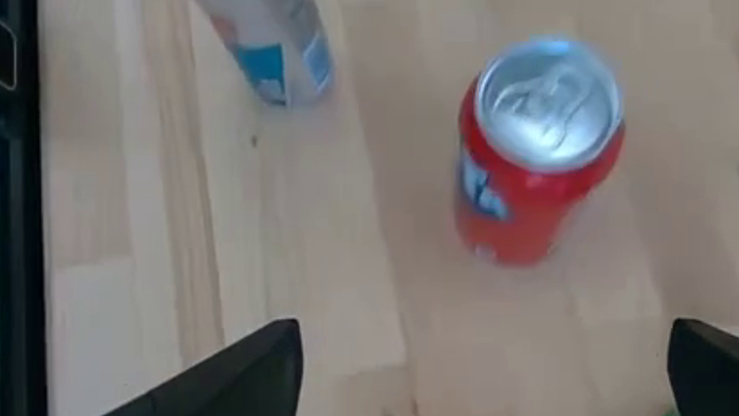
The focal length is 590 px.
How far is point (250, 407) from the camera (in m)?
0.082
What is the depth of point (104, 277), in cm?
33.0
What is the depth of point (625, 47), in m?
0.365
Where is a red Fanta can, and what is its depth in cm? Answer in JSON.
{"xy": [540, 113], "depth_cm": 20.6}
